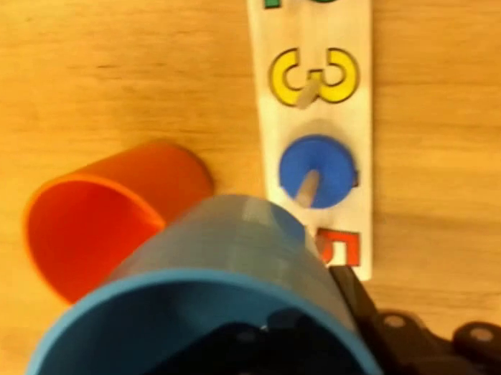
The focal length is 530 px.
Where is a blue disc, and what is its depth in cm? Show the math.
Position in the image: (318, 159)
Endpoints: (289, 144), (344, 198)
Span in pixels = √((344 − 289)² + (198 − 144)²) = 77 px
Actual span ≈ 3.8 cm
Depth = focal length × actual span ÷ span in pixels = 530 × 3.8 ÷ 77 = 26.2 cm
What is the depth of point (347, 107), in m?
0.249
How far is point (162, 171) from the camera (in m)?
0.255
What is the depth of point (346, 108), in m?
0.249
